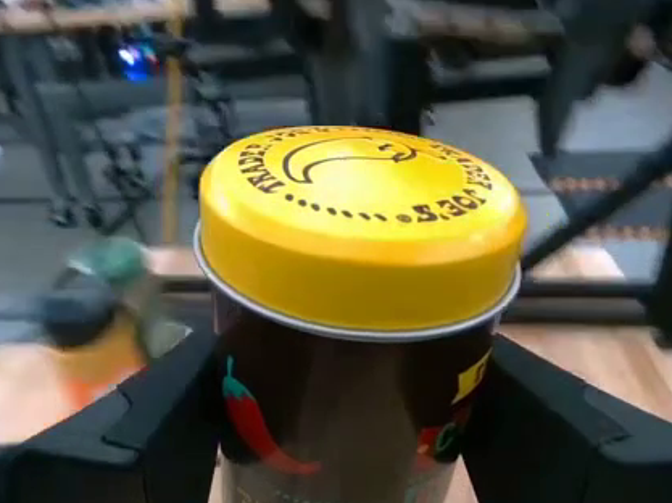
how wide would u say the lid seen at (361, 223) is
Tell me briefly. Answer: Somewhere near 0.041 m.
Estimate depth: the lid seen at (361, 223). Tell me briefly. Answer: About 0.061 m from the camera.
